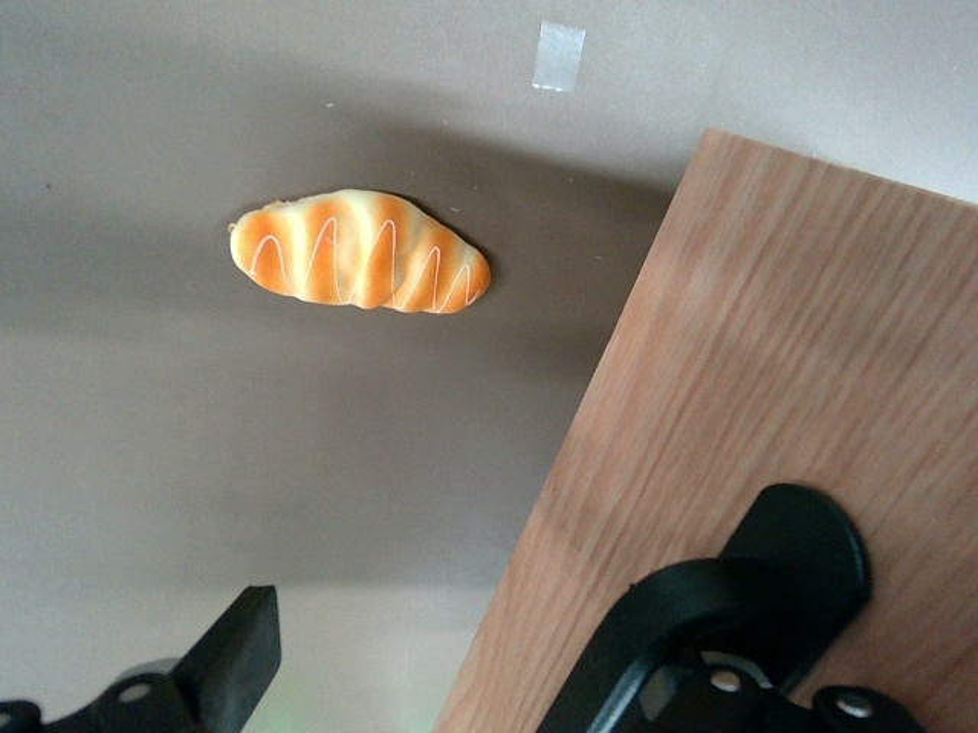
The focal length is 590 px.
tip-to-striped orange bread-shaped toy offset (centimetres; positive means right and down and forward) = -5.2, -9.2, +14.8
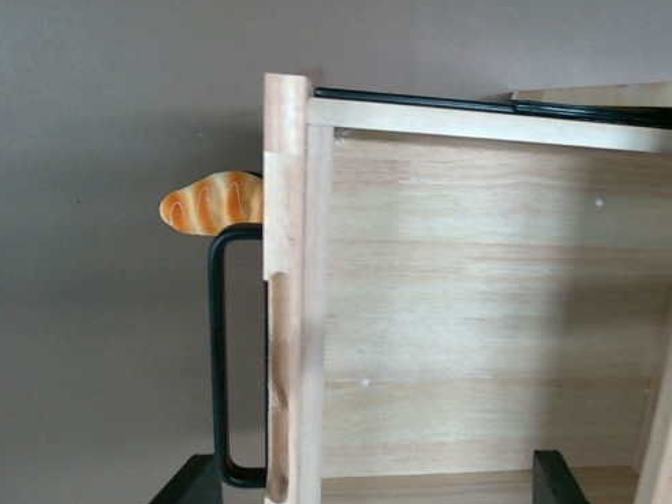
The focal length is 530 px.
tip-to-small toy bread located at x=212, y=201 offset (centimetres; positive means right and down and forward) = -17.6, -5.7, +34.8
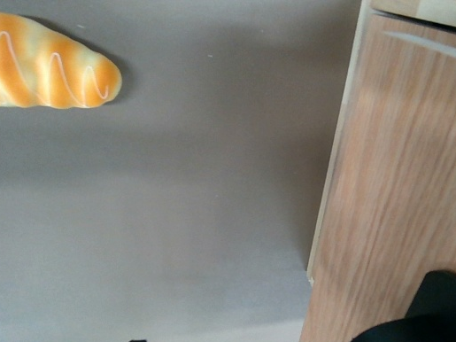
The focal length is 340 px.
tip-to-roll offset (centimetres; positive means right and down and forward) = -14.6, -14.6, +10.1
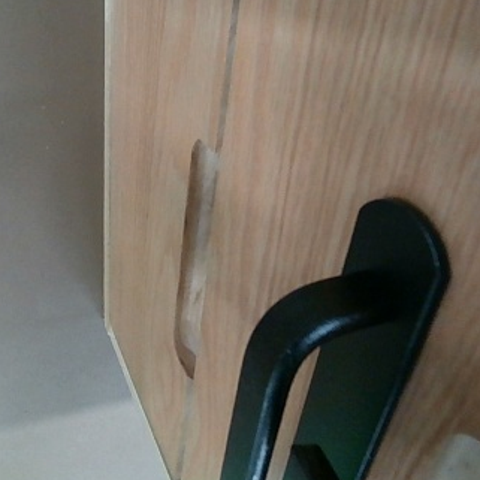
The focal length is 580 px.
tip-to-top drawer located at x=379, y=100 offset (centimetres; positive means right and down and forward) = +6.3, -8.9, -1.6
